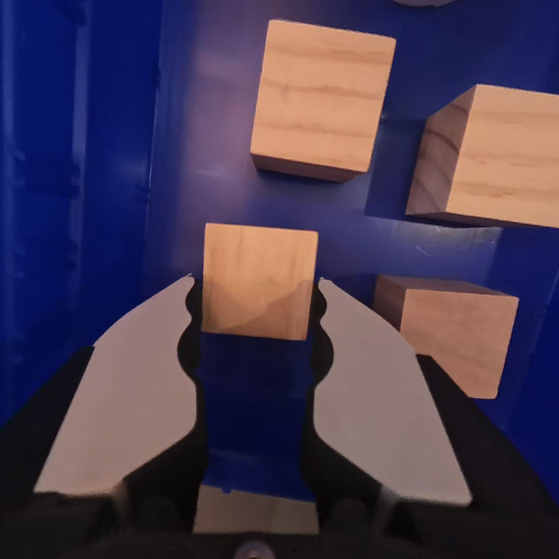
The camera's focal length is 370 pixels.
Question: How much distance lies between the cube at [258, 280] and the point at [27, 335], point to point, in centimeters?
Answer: About 7.3 cm apart.

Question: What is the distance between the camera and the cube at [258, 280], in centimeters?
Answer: 13.0 cm or so.

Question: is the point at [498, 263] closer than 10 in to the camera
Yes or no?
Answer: Yes.

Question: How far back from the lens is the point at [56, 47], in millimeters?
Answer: The camera is 99 mm from the point at [56, 47].

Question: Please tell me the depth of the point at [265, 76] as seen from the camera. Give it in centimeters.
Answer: That's 12.0 cm.

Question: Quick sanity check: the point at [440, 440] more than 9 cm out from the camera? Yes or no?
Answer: No.

